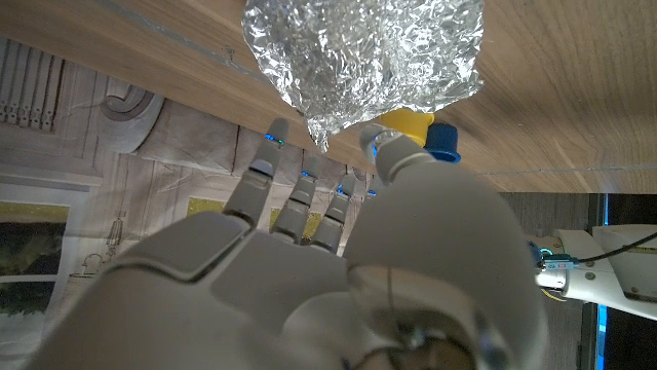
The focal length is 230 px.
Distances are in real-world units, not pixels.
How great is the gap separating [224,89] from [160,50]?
96 millimetres

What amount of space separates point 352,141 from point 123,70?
1.446ft

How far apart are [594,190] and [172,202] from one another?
0.980 m

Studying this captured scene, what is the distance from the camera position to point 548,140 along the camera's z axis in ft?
1.169

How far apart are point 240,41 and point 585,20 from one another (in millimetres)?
318

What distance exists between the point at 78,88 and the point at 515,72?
0.691 meters

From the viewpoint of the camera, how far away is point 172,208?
498 mm

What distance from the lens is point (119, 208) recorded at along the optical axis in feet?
1.516

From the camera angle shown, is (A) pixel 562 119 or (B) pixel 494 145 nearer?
(A) pixel 562 119

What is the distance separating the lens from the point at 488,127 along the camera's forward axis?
0.356m

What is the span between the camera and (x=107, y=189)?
1.485 ft

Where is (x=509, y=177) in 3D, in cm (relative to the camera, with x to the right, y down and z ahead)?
(44.8, -3.7, 57.6)

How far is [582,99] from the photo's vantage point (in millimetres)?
255

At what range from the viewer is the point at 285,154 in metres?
0.639

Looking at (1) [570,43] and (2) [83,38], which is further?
(2) [83,38]

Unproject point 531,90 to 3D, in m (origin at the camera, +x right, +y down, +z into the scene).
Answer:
(0.224, -0.106, 0.257)

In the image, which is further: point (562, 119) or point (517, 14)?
point (562, 119)

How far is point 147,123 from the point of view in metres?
0.481

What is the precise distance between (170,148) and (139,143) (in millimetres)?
55

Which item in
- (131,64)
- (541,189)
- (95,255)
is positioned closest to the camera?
(131,64)

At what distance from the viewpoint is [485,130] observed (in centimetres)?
36.4

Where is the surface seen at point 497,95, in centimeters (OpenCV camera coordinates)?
(19.9, -10.9, 27.5)

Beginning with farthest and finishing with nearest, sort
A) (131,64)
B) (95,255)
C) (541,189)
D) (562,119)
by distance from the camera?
(541,189), (95,255), (131,64), (562,119)
